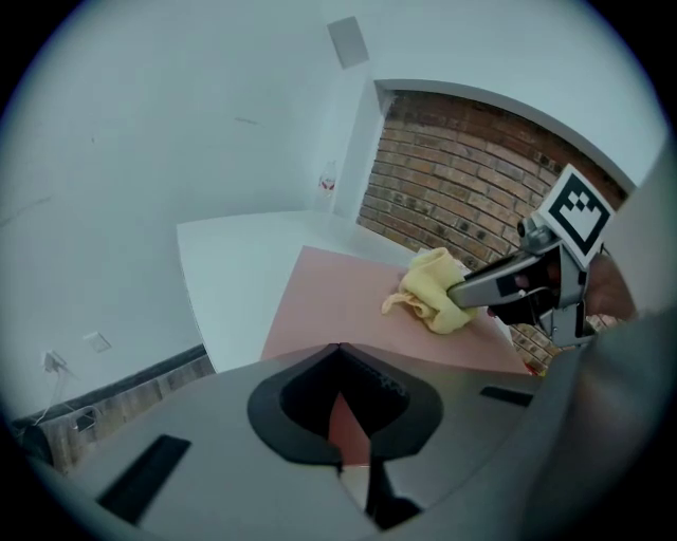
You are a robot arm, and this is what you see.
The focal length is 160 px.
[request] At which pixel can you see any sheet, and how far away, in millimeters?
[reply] (339, 297), 165 mm
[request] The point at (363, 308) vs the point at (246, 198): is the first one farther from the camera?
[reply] No
